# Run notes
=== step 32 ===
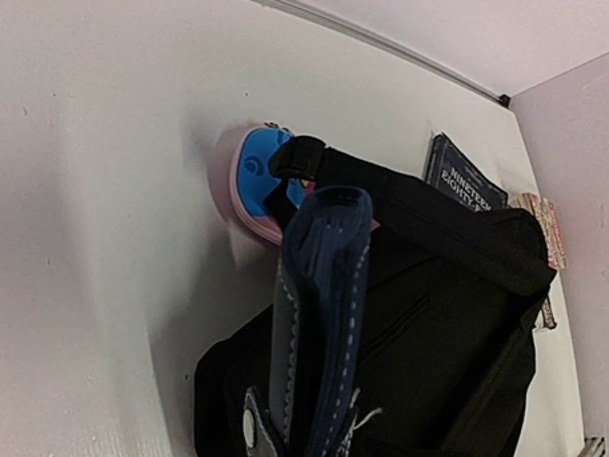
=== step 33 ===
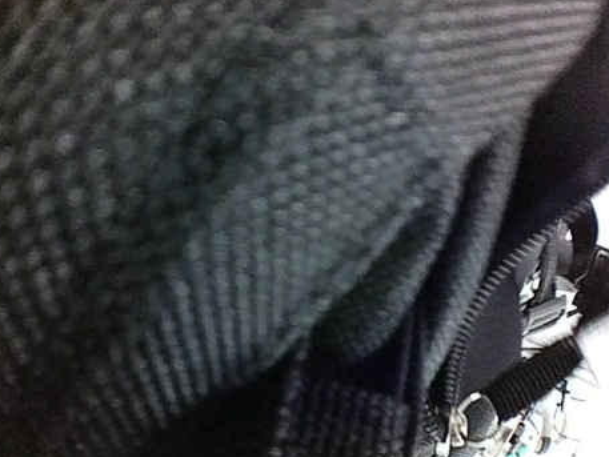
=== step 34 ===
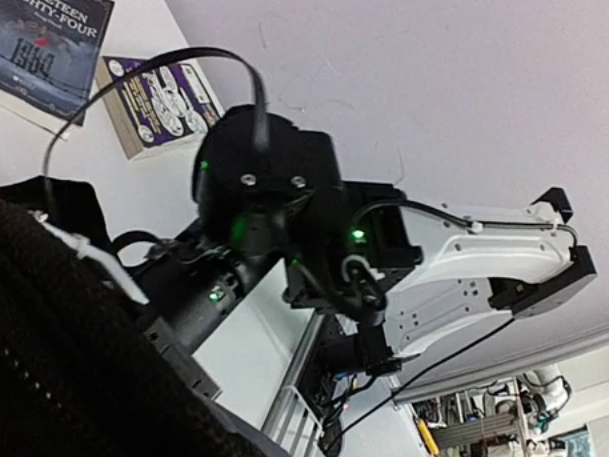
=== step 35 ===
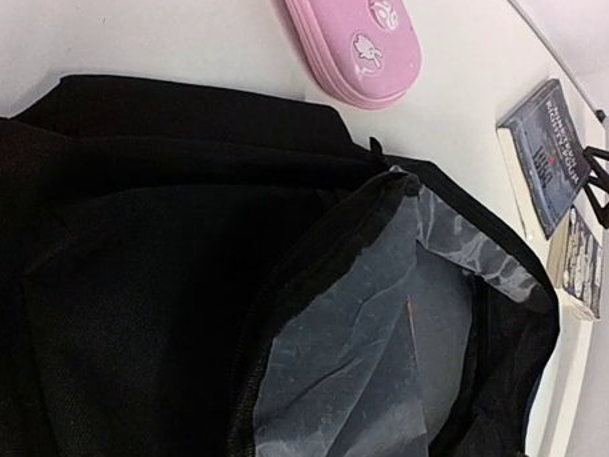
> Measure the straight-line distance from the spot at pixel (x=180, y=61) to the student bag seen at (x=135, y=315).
~15.3 cm
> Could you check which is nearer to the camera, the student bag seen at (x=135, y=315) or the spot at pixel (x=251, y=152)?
the student bag seen at (x=135, y=315)
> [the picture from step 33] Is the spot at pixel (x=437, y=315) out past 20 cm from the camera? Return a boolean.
false
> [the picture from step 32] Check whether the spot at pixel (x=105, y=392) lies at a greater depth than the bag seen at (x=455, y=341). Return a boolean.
false
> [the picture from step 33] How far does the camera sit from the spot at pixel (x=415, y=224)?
~6.1 cm
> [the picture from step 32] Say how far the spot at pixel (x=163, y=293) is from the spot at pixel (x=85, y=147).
~12.0 cm
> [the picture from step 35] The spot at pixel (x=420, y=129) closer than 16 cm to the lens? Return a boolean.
false
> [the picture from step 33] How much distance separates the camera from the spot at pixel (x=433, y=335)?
~6.9 cm
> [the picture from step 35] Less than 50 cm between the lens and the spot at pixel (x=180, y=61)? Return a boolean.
true
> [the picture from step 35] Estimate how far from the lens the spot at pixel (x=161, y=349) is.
~17.0 cm
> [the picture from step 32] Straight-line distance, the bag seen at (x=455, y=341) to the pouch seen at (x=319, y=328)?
~33.4 cm
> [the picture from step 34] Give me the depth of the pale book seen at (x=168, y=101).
~55.8 cm
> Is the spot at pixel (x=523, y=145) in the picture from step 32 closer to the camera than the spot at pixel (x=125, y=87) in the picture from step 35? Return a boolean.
false
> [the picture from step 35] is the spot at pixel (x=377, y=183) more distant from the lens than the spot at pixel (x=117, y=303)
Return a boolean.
true
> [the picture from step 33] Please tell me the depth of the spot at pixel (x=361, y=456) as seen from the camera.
~6.0 cm
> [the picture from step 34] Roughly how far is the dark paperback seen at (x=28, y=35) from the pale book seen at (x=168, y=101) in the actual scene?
~21.2 cm
